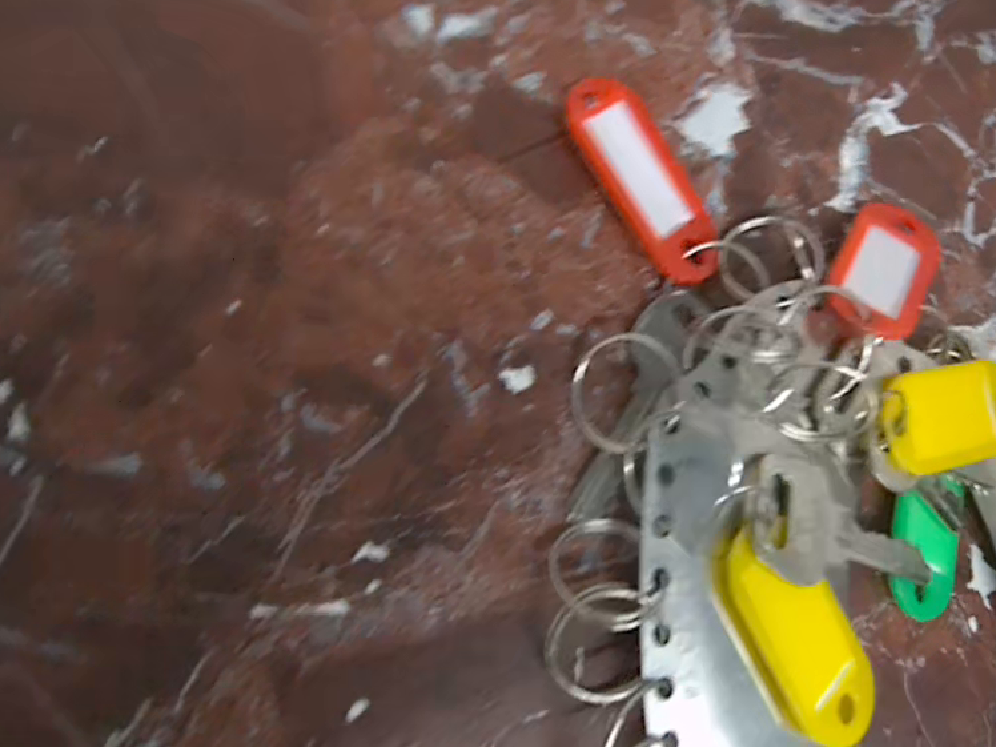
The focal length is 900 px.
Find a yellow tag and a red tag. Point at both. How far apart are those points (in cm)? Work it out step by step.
Yellow tag: pixel (791, 627), depth: about 18.4 cm
Red tag: pixel (622, 149), depth: about 19.3 cm
Gap across the image: about 10.0 cm
Depth gap = 19.3 - 18.4 = 0.9 cm
Straight-line distance = sqrt(gap across the image^2 + depth gap^2) = sqrt(10.0^2 + 0.9^2) = 10.0 cm
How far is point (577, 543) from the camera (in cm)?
18.2
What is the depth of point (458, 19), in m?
0.19
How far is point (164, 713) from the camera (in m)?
0.15
